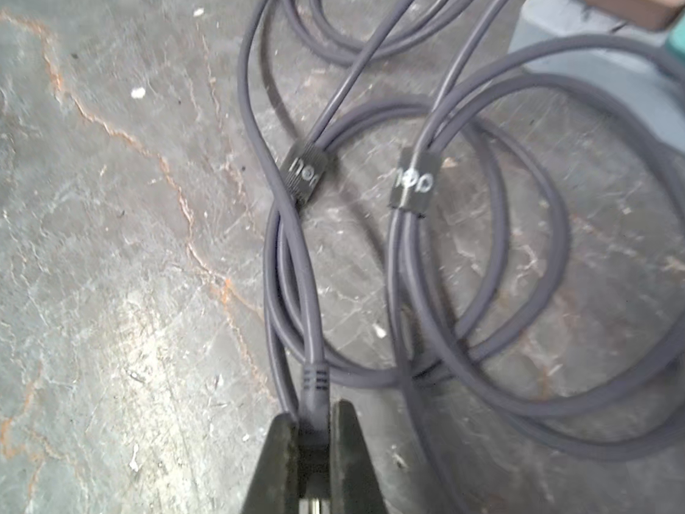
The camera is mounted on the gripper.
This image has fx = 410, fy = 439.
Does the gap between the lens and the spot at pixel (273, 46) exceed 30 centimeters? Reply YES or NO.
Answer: NO
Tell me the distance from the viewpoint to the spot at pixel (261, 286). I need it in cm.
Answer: about 17.3 centimeters
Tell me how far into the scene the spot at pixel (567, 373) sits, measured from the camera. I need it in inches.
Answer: about 6.2 inches
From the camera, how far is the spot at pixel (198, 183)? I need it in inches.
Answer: about 7.5 inches
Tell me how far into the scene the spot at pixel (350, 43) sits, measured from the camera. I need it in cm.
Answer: about 20.5 centimeters
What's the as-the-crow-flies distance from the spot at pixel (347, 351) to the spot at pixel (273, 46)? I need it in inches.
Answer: about 6.1 inches
